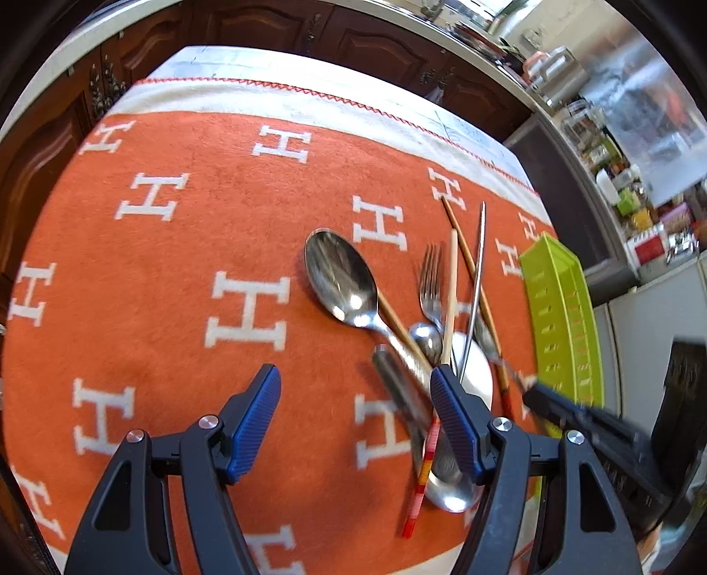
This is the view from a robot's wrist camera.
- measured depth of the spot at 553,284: 0.230 m
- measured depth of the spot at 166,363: 0.119 m
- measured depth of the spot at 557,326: 0.218 m
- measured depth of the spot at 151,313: 0.123 m
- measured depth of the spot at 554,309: 0.225 m
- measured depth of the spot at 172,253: 0.138 m
